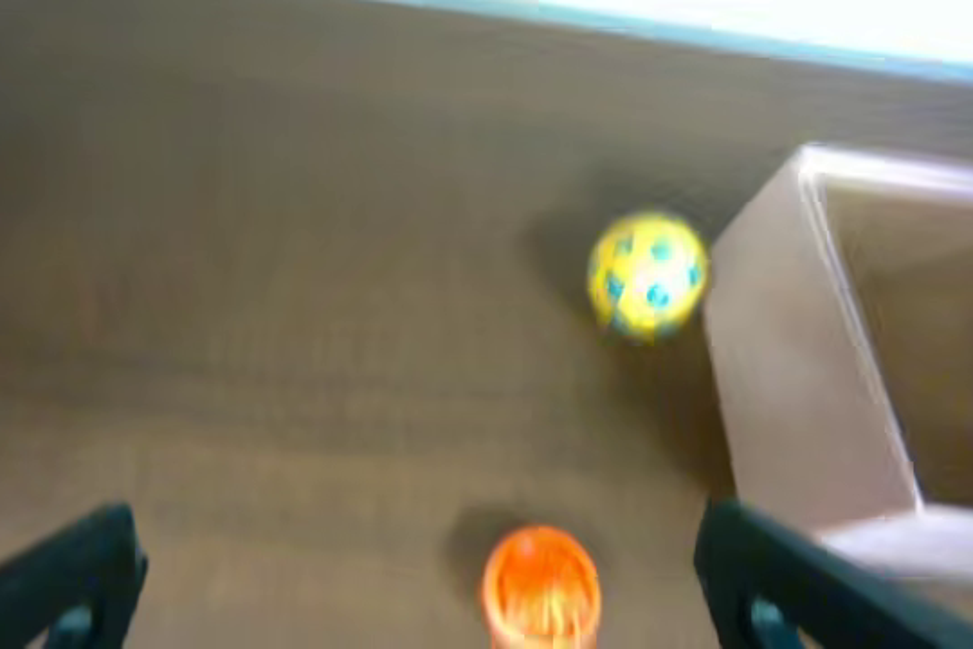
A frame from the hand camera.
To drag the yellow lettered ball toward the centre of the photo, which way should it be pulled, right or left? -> left
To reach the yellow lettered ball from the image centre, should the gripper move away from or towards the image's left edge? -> away from
